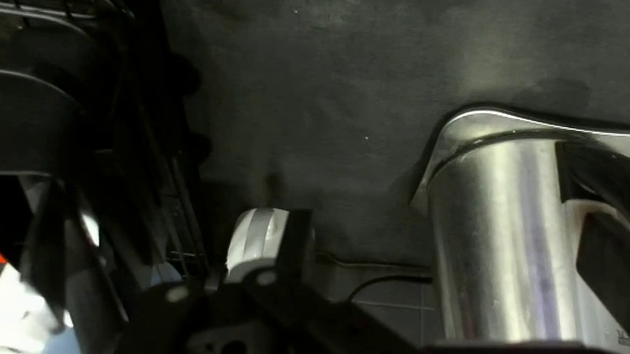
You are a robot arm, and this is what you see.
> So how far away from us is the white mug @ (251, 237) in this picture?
46.6 cm
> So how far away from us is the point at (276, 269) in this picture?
11.8 cm
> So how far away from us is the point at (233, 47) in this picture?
34.0 cm
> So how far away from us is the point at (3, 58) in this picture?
25.7 cm
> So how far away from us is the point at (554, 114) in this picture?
34.3 cm
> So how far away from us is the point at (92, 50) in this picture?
26.9 cm
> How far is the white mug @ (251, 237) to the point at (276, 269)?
35.3 cm
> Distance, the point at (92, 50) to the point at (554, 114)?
30.2 cm
